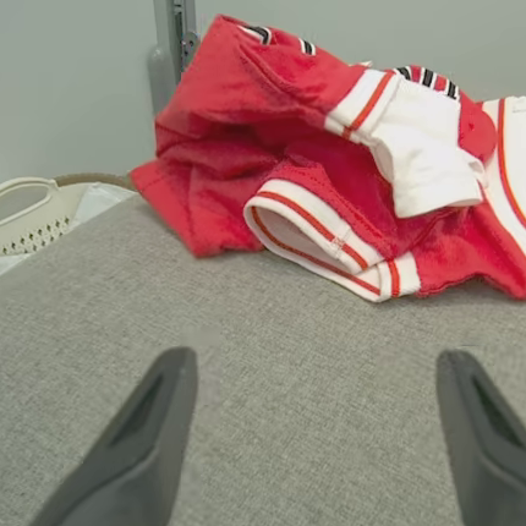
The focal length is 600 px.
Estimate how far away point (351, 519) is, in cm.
18.8
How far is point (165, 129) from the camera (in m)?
0.284
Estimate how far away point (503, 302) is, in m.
0.252
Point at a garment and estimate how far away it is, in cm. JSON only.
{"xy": [339, 164], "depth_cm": 25.9}
